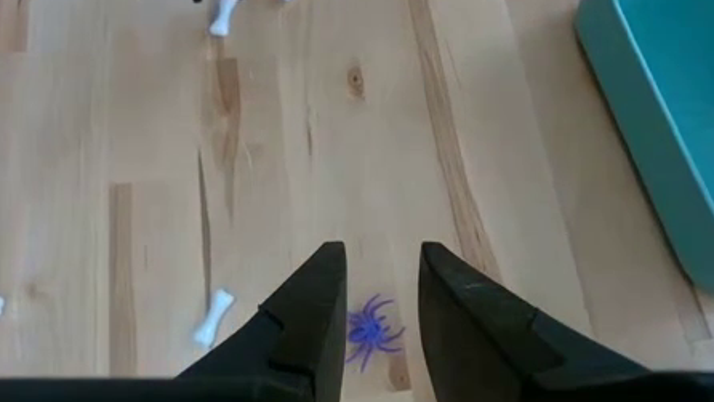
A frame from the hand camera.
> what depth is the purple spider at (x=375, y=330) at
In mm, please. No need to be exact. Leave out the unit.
238
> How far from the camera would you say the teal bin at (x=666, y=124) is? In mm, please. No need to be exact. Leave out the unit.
223
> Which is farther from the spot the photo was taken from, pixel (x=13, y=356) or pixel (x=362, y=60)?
pixel (x=362, y=60)
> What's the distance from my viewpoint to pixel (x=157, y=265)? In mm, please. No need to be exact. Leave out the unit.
238
